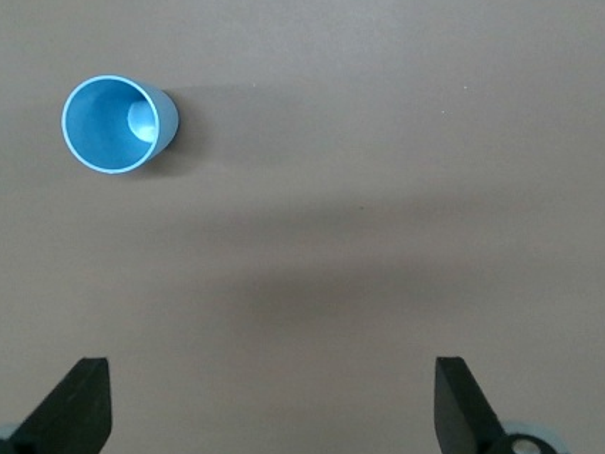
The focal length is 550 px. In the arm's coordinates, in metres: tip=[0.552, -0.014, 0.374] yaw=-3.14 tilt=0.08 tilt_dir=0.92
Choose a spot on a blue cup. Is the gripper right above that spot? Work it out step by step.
Blue cup: pixel (120, 120)
Spot straight below the gripper: (317, 166)
Offset right in the picture ≈ -0.185 m
Offset up in the picture ≈ 0.049 m
Picture right, in the arm's axes = (cos(yaw), sin(yaw)) = (cos(-3.14), sin(-3.14)) = (-1.000, -0.002)
Picture up, in the arm's axes = (-sin(yaw), cos(yaw)) = (0.002, -1.000)
Move = offset right × picture right + offset up × picture up = -0.185 × (-1.000, -0.002) + 0.049 × (0.002, -1.000) = (0.185, -0.049) m
New position = tip + move = (0.552, -0.014) + (0.185, -0.049) = (0.737, -0.063) m
Distance to move = √(0.185² + (-0.049)²) = 0.191 m
Lined up (within 0.02 m)? 0.191 ≥ 0.02, so no
